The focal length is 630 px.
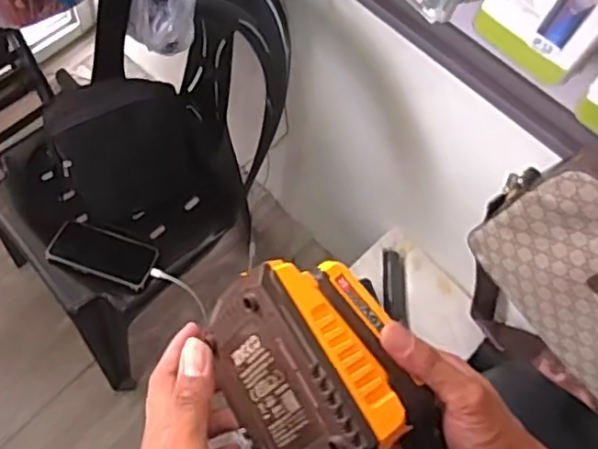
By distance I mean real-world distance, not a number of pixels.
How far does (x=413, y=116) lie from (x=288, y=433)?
0.581 meters

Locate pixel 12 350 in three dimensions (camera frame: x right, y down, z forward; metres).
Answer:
(-0.589, 0.249, 1.328)

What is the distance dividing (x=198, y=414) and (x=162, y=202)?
0.728m

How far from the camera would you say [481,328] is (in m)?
1.119

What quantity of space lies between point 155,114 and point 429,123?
0.417 metres

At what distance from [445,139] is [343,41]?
0.197 m

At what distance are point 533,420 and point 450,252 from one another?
274 millimetres

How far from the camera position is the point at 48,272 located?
1.016 metres

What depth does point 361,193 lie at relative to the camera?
47.82 inches

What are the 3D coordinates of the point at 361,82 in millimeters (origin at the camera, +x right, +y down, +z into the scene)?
(93, -216, 934)

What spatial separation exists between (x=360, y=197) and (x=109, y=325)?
0.508 m

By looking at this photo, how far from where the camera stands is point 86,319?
102.1 cm

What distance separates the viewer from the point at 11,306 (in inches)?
52.42

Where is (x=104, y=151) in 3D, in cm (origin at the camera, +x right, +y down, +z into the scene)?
(-30.0, -11.4, 95.2)

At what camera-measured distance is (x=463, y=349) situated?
112.1cm

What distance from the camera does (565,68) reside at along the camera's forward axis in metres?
0.512

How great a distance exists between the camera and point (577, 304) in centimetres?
70.6

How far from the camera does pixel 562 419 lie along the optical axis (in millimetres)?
950
